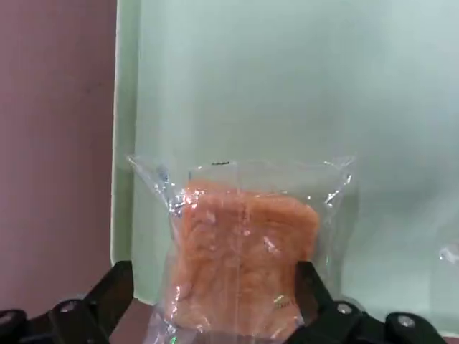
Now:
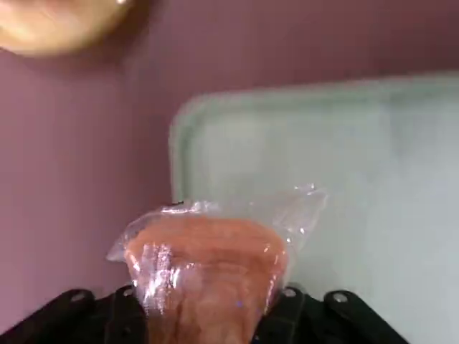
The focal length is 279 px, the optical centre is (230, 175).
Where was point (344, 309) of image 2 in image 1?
on the gripper
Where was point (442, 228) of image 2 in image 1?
[445, 77]
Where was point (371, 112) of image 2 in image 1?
out of view
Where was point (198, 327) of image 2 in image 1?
moved
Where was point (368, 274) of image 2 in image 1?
[350, 130]
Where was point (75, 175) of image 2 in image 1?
out of view
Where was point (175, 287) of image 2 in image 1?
moved
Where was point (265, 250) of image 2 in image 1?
moved
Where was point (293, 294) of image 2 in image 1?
on the gripper
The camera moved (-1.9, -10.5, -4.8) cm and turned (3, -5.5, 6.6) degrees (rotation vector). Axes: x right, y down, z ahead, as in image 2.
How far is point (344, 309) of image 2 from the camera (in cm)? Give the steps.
Match in image 1: it moves with the camera, so can't triangulate
Estimated depth ≈ 9.5 cm
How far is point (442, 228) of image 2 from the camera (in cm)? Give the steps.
Match in image 1: (445, 77)
Lens distortion: small
Without the rotation = (445, 77) rotated by (-3, 5.5, -6.6) degrees = (473, 59)
Shift in y = 59 - 228 = -169 px
Pixels from centre = 59 - 175 = -116 px
Depth = (focal length · move down - pixels from centre · move ahead) / shift = (279 · (-10.5) - (-116) · (-4.8)) / (-169) = (-2929.5 - 556.8) / (-169) = -3486.3 / (-169) = 20.6 cm
